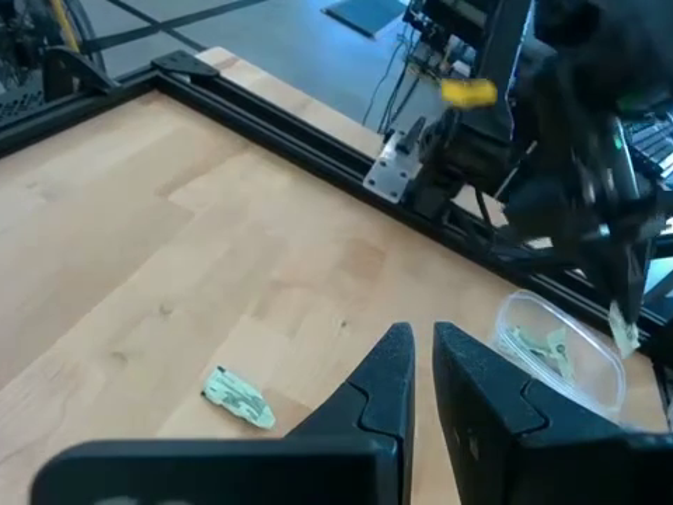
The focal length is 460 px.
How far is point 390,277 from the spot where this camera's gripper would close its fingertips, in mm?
381

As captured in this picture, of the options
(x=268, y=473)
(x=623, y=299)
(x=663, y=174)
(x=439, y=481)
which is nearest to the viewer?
(x=268, y=473)

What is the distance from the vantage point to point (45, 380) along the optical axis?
306mm

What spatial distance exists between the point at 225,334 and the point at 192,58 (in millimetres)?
408

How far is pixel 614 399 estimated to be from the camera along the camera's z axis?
0.47m

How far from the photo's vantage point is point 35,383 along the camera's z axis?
0.30 m

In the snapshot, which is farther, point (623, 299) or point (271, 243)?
point (271, 243)

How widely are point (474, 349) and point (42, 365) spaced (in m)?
0.32

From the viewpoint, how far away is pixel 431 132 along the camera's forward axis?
51.8cm

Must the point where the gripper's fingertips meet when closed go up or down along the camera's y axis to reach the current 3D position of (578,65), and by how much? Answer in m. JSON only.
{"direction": "up", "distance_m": 0.148}

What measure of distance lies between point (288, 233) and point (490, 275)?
10.04 inches

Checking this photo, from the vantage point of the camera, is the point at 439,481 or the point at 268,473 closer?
the point at 268,473

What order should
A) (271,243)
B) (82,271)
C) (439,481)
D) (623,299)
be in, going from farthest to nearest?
(271,243) → (82,271) → (439,481) → (623,299)

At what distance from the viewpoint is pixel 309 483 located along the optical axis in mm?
36

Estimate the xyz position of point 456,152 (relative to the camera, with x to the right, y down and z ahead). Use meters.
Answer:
(0.133, -0.111, 0.493)

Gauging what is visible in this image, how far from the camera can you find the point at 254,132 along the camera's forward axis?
565 millimetres

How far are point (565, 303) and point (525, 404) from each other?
0.55 m

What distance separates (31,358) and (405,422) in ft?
1.07

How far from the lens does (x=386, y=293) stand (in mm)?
467

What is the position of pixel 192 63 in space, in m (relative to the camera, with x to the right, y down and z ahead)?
(-0.183, -0.242, 0.601)

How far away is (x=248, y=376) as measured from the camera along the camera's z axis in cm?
35.4

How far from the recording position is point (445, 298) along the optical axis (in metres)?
0.49

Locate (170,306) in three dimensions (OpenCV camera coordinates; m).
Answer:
(-0.132, 0.043, 0.374)

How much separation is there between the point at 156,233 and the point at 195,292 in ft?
0.24

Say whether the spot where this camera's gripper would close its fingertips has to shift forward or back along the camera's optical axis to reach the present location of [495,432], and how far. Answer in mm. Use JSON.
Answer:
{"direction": "back", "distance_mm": 45}

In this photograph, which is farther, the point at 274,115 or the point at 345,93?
the point at 345,93

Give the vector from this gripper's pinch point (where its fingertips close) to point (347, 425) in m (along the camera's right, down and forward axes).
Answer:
(-0.019, 0.003, -0.047)
